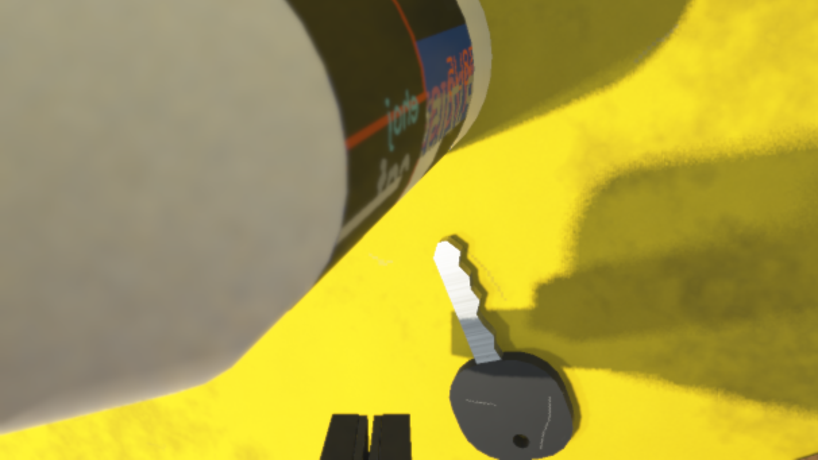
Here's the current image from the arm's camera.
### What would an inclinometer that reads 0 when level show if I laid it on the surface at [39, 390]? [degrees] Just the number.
65

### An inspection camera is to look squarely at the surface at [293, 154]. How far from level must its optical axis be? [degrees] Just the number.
0

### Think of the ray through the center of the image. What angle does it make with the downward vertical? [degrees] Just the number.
30

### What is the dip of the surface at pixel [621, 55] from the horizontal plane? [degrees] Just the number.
0

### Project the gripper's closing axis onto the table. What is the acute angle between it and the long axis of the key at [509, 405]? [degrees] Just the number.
68

